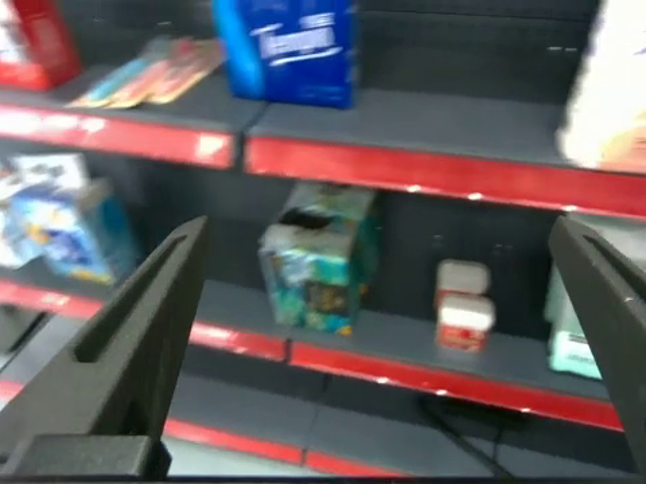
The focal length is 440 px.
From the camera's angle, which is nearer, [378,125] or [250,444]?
[378,125]

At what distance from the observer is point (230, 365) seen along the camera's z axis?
1108mm

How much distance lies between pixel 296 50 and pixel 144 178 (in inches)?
23.04

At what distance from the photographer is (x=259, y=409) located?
101.6 centimetres

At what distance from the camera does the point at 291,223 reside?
681 millimetres

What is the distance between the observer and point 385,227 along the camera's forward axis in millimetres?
846

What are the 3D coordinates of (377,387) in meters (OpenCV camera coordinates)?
(0.131, 0.347, 1.040)

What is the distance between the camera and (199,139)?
507mm

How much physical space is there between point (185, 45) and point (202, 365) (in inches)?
29.62

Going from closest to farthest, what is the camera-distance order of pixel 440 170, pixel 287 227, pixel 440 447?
pixel 440 170, pixel 287 227, pixel 440 447

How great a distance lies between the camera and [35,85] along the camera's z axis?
59.0 centimetres

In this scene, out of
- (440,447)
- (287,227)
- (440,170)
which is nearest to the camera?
(440,170)

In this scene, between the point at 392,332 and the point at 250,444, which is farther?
the point at 250,444

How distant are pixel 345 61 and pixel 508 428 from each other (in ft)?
2.810

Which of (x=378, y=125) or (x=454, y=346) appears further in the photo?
(x=454, y=346)

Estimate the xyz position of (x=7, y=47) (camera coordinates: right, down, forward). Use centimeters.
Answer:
(-38.9, -24.0, 57.1)

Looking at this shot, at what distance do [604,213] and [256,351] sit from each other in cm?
56.4

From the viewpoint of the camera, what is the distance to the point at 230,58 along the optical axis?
0.526m

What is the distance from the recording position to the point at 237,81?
1.776ft

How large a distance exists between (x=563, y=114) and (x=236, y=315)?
59.0 cm

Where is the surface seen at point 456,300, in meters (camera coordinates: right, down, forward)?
(0.216, 0.094, 0.698)

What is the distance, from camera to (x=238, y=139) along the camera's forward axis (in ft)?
1.631

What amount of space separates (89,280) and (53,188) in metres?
0.187
